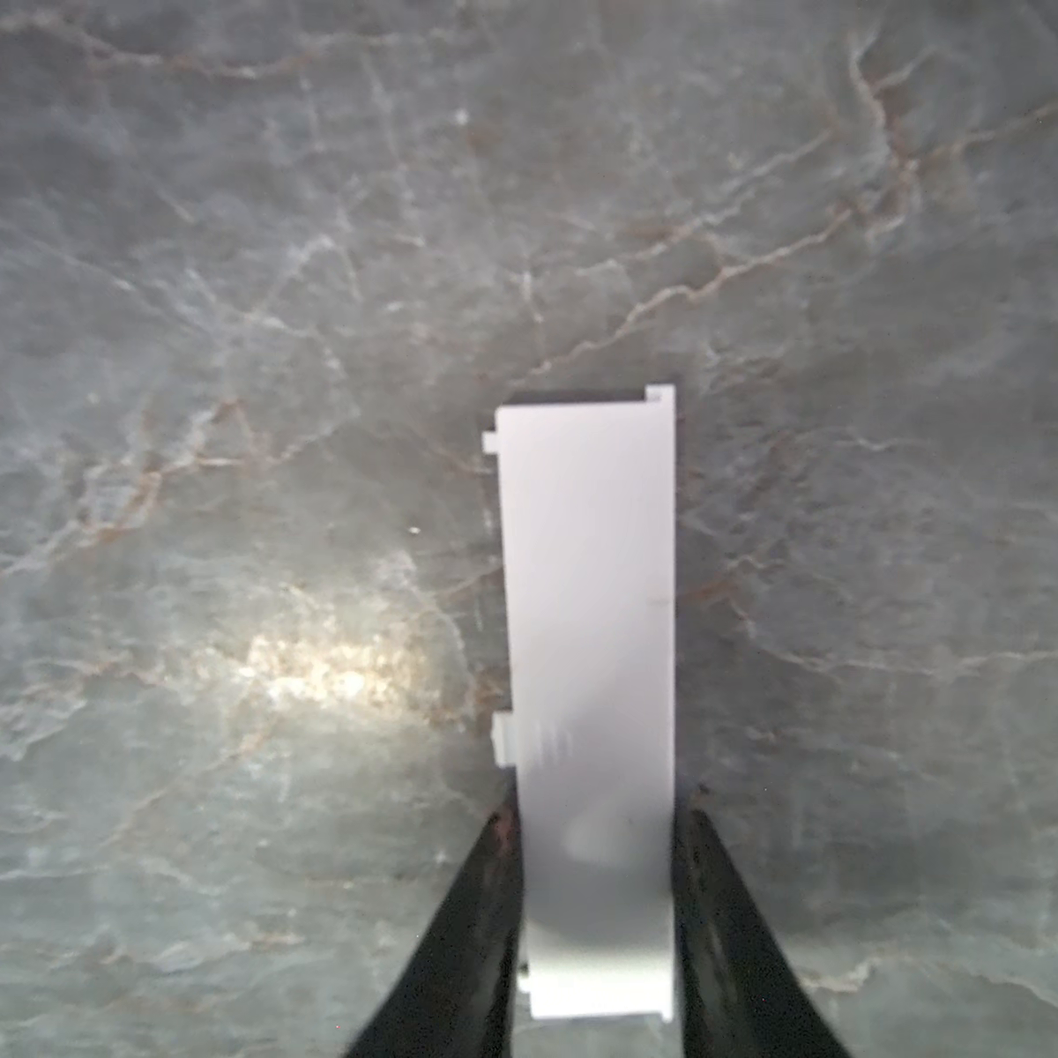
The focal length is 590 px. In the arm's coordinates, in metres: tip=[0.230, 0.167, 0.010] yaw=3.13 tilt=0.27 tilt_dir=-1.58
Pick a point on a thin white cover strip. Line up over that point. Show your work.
Thin white cover strip: at (589, 597)
Where the gripper would land: (594, 853)
Offset right in the image ≈ 0.000 m
Offset up in the image ≈ 0.041 m
Image right, in the arm's axes = (cos(yaw), sin(yaw)) = (cos(3.13), sin(3.13)) = (-1.000, 0.012)
Image up, in the arm's axes = (-sin(yaw), cos(yaw)) = (-0.012, -1.000)
Move = offset right * image right + offset up * image up = 0.000 * (-1.000, 0.012) + 0.041 * (-0.012, -1.000) = (0.000, -0.041) m
Goal = tip + move = (0.230, 0.167) + (0.000, -0.041) = (0.230, 0.126) m
Length of the move = sqrt(0.000^2 + (-0.041)^2) = 0.041 m
Lined up before moving (within 0.02 m)? 0.041 >= 0.02, so no
